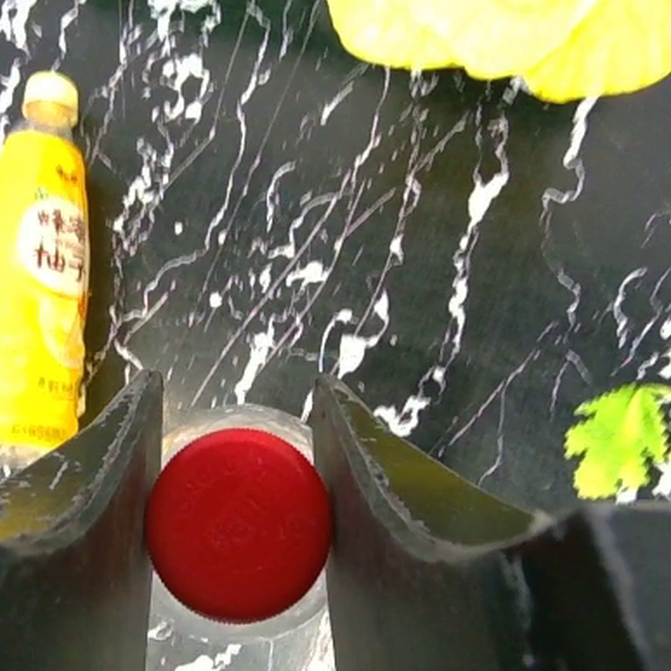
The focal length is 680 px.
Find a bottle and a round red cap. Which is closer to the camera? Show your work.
Bottle: at (14, 366), depth ≈ 32.4 cm
Round red cap: at (238, 522), depth ≈ 11.1 cm
Compare the depths: 11.1 < 32.4
Closer: round red cap
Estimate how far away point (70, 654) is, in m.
0.069
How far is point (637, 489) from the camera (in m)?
0.318
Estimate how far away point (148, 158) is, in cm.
40.7
